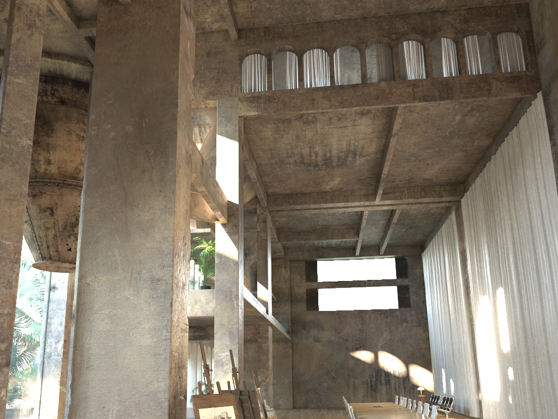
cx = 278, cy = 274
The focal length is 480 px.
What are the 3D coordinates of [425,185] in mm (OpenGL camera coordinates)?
(6034, 3648, -19748)

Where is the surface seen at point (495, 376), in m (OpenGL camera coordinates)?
(7.36, -3.48, -16.28)

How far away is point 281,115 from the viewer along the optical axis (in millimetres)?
14290

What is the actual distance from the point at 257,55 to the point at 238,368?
8917mm

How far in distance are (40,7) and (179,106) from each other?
6.11ft

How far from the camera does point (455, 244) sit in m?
20.6

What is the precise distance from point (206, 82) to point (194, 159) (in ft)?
16.7

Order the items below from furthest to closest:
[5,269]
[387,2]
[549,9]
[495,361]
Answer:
1. [495,361]
2. [387,2]
3. [549,9]
4. [5,269]

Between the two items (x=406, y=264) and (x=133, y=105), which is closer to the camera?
(x=133, y=105)

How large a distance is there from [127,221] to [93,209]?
0.44 meters

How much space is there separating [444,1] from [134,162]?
37.3 feet

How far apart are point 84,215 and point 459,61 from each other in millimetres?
11478

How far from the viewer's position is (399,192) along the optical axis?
65.1ft

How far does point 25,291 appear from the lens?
155ft

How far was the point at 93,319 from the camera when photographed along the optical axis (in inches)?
205

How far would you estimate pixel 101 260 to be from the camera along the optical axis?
5346 mm

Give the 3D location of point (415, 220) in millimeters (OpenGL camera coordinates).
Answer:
(6860, 2720, -24066)

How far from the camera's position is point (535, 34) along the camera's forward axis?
12.6 m

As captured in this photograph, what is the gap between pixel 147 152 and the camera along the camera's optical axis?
557 centimetres

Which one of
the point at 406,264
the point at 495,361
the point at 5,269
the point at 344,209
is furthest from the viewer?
the point at 406,264

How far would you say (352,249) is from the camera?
94.9ft

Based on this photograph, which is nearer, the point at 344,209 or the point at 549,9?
the point at 549,9
